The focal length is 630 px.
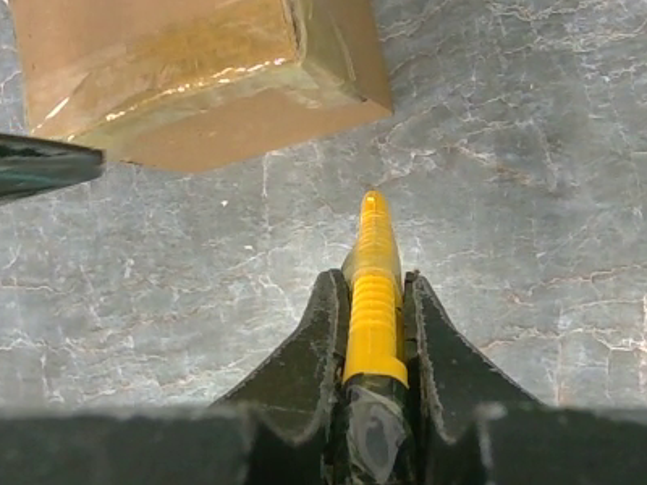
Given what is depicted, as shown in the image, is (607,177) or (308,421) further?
(607,177)

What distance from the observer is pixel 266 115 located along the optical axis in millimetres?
251

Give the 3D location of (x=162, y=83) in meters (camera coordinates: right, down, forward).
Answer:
(-0.053, -0.053, 0.215)

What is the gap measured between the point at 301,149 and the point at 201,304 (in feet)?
0.31

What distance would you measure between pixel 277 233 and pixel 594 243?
0.486 feet

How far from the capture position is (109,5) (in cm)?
22.4

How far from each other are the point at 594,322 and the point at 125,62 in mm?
209

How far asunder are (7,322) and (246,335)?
15.5cm

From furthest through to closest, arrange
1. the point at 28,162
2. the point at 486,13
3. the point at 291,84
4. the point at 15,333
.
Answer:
1. the point at 15,333
2. the point at 486,13
3. the point at 291,84
4. the point at 28,162

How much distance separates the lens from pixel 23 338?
378 millimetres

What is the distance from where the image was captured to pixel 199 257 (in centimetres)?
33.2

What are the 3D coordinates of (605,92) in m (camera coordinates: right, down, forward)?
(0.120, -0.063, 0.254)

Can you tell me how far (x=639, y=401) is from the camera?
25.2 centimetres

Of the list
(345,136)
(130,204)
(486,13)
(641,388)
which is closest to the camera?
(641,388)

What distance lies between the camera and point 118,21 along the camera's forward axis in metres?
0.22

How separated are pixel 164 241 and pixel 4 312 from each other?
0.381ft

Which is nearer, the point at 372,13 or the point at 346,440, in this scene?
the point at 346,440

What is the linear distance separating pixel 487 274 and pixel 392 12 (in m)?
0.13

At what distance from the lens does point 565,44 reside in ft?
0.85

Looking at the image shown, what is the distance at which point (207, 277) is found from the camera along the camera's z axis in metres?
0.33

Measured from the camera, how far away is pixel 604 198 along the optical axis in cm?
25.6

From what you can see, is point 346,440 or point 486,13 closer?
point 346,440

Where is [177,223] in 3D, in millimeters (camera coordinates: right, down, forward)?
(-75, -10, 337)
